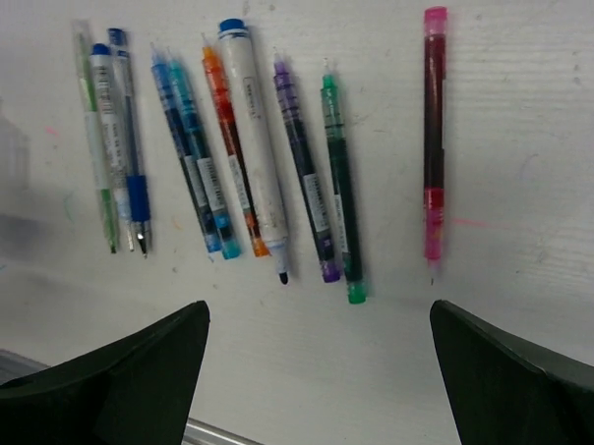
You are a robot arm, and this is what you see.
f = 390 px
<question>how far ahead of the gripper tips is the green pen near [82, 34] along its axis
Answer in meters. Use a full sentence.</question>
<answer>Looking down the gripper's axis, the fingertips are behind the green pen near [82, 34] by 0.164 meters.</answer>
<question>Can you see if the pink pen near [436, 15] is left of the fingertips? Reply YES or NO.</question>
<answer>NO</answer>
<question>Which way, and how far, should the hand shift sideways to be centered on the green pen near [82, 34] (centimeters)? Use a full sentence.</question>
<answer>With respect to the gripper tips, the lateral displacement of the green pen near [82, 34] is 14.6 centimeters left.</answer>
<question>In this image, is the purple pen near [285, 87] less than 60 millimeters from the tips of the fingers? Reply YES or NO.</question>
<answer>NO</answer>
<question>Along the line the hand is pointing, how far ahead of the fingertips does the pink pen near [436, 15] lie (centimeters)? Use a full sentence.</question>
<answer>In the pointing direction, the distance still to close between the jaws and the pink pen near [436, 15] is 9.6 centimeters.</answer>
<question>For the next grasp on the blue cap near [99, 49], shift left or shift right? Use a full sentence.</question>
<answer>Relative to the end effector, the blue cap near [99, 49] falls on the left.</answer>
